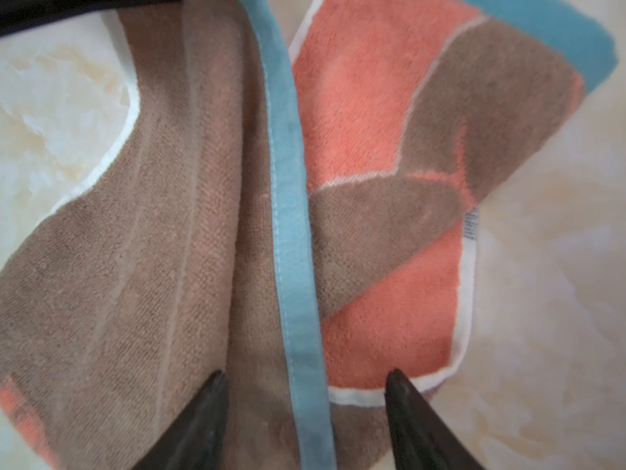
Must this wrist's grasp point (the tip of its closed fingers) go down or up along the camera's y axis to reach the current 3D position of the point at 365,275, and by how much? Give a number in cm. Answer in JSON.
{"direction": "up", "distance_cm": 3.5}

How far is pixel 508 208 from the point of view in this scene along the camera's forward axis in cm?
11.7

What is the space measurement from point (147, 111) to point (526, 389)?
20.7 cm

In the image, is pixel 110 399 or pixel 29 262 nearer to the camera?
pixel 110 399

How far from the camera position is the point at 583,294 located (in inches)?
4.42

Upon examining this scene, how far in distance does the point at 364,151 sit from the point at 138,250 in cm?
10.6

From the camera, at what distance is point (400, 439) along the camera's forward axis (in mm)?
82

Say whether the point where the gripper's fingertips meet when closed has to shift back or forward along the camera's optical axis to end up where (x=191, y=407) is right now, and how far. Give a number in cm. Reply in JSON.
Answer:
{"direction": "back", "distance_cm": 2.0}

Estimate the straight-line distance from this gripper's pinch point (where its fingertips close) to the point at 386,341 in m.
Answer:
0.04

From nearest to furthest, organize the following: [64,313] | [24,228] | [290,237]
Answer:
1. [290,237]
2. [64,313]
3. [24,228]

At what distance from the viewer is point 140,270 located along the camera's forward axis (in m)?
0.11

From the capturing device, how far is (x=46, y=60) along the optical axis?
0.15 meters

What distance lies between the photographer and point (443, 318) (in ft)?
0.38

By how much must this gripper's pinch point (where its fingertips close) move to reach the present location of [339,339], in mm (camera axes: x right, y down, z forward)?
(15, -8, 20)

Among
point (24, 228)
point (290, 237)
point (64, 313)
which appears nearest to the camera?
point (290, 237)

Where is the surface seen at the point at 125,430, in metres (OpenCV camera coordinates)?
(-0.072, 0.070, 0.098)

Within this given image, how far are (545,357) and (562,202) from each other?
61 millimetres

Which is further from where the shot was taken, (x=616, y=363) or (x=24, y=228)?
(x=24, y=228)

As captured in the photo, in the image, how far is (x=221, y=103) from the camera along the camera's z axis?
0.10m

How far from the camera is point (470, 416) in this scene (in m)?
0.11

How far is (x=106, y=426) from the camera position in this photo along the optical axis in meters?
0.10

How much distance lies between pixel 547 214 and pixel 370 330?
0.290 ft

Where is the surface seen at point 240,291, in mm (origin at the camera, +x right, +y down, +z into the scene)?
(-29, 21, 103)

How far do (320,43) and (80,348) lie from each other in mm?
165

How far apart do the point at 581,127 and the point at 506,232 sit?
0.171 ft

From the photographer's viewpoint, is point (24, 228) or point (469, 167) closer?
point (469, 167)

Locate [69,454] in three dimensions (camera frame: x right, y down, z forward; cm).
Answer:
(-9.8, 8.3, 10.2)
